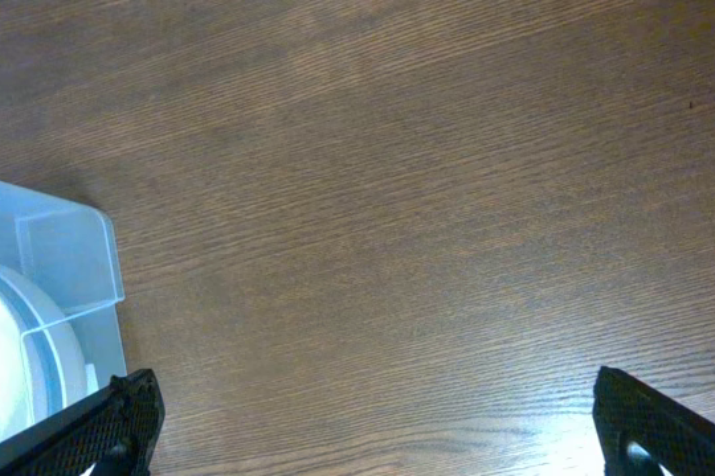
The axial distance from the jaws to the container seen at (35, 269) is 21.2 centimeters.
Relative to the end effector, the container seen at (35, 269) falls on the left.
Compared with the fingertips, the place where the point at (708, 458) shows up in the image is lower.
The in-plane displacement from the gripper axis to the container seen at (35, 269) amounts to 25.7 centimeters to the left and 8.7 centimeters down.
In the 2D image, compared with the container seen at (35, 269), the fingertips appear lower.
